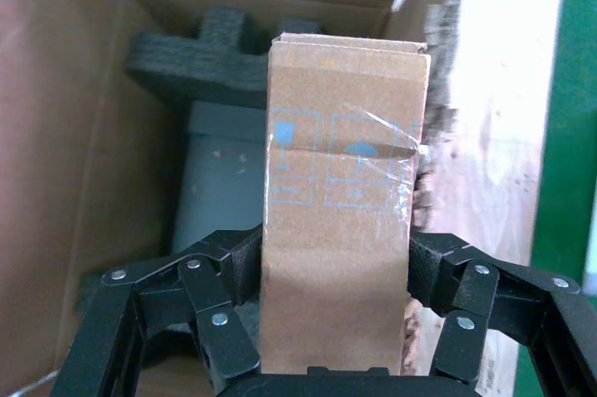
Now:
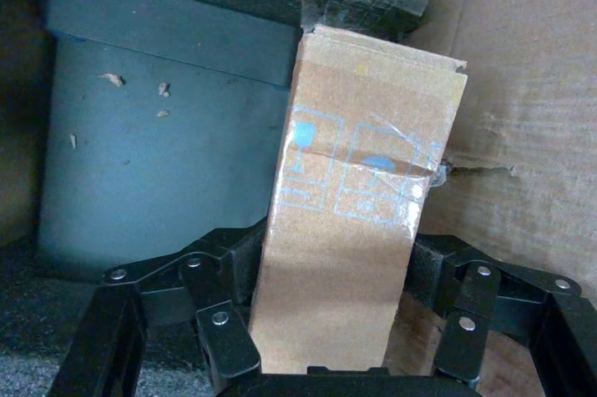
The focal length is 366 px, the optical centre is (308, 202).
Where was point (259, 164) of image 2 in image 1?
hidden
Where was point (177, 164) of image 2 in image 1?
[245, 199]
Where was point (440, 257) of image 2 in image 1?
on the gripper
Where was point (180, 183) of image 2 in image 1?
[247, 211]
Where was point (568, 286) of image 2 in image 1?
on the gripper
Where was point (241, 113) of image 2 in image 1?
hidden
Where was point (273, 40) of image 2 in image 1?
hidden
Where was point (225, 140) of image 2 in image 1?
hidden
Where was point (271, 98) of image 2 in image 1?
hidden
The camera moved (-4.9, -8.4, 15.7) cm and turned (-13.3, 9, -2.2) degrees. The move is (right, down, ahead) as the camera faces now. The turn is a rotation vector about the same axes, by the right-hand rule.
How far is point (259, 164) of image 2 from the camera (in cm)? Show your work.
In image 1: hidden, so can't triangulate
Depth ≈ 28.5 cm
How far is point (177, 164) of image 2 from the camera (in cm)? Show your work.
In image 1: (245, 199)
Lens distortion: small
With the camera's turn undone = (245, 199) rotated by (13.3, -9, 2.2) degrees = (182, 106)
Disparity in y = 106 - 164 = -58 px
Pixels from centre = 106 - 202 = -96 px
Depth = (focal length · move down - pixels from centre · move ahead) / disparity = (366 · (-8.4) - (-96) · 15.7) / (-58) = (-3074.4 - (-1507.2)) / (-58) = -1567.2 / (-58) = 27.0 cm
